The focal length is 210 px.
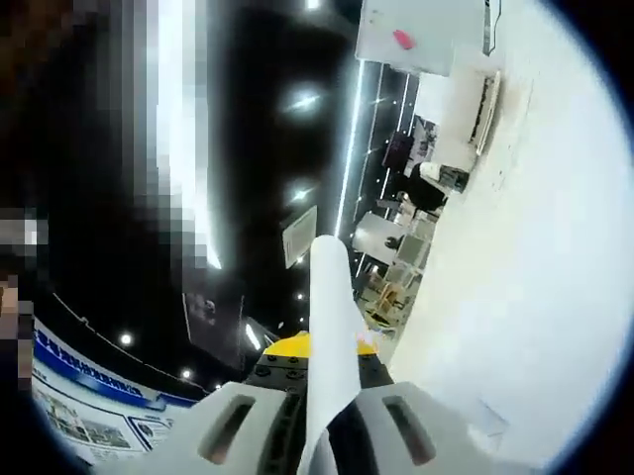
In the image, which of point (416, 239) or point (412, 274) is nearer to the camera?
point (416, 239)

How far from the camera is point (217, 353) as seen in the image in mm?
847

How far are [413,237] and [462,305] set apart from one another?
2.604 m

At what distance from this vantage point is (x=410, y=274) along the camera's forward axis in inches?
129.12

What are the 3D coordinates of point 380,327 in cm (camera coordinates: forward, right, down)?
(259.5, 85.5, 118.6)

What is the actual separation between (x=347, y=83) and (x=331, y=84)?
19.56 inches

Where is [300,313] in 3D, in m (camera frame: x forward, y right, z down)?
(5.158, -0.457, 1.880)

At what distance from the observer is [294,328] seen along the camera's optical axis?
513.3 centimetres

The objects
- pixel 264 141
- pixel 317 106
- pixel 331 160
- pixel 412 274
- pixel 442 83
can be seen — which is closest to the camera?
pixel 442 83

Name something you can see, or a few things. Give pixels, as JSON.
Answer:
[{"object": "white table", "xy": [535, 297]}]

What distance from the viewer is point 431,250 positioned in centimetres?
80.2

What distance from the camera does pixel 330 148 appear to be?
141.61 inches

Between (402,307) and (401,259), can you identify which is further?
(402,307)

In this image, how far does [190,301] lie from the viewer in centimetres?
78.2

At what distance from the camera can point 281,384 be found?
66mm

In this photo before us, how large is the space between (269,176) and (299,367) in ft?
9.739

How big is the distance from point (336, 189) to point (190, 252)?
318.5 centimetres

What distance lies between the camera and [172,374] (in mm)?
2372
